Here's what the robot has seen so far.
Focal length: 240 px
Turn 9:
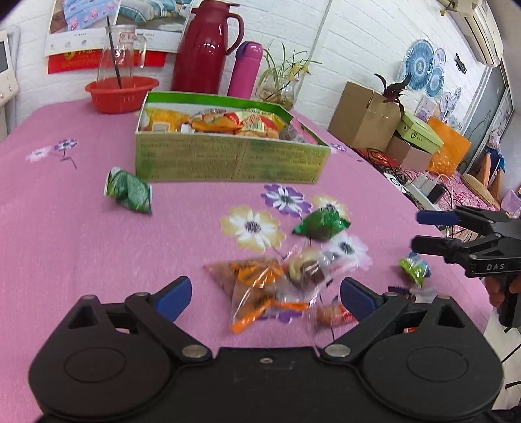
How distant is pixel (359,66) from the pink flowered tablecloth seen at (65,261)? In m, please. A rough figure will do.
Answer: 1.07
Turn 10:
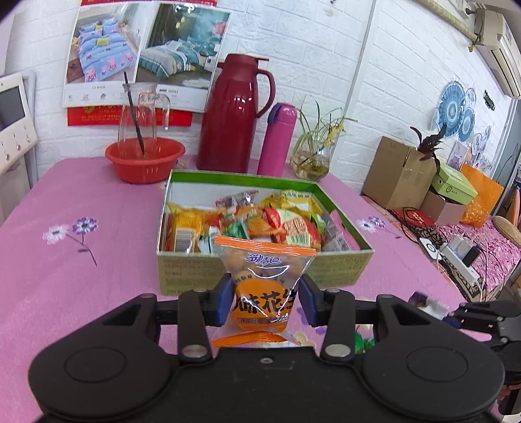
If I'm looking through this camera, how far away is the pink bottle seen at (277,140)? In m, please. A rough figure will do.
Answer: 0.53
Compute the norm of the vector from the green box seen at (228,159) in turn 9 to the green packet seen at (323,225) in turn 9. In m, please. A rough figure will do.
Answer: 0.14
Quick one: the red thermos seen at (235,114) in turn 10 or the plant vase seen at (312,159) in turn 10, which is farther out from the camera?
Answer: plant vase
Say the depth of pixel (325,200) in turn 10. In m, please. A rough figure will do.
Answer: 0.43
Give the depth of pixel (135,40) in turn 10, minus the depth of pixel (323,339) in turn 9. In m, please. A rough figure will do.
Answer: 0.20
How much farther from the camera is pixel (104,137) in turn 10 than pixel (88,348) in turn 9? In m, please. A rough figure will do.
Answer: 0.46
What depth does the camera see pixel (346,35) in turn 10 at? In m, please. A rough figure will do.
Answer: 0.55
